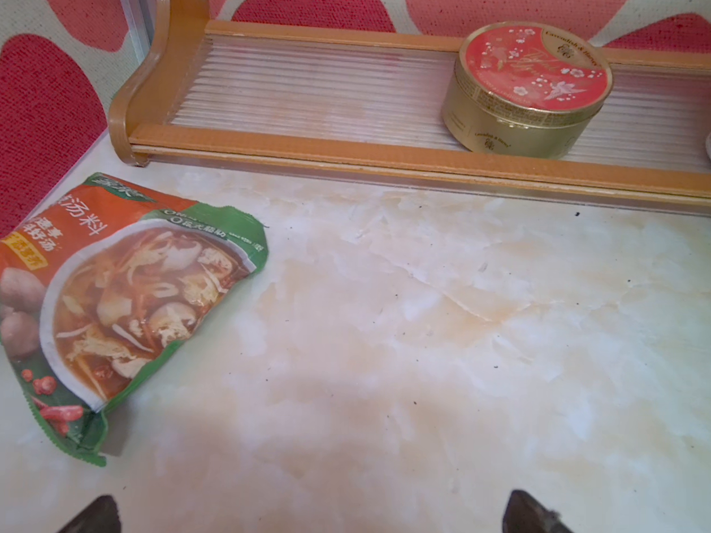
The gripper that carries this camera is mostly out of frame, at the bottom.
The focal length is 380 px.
Aligning the claw with the container located at (533, 80) in the tool frame takes 14.5 centimetres right and 9.4 centimetres up.
The gripper's remaining advance to be level with the container located at (533, 80) is 21.3 centimetres.
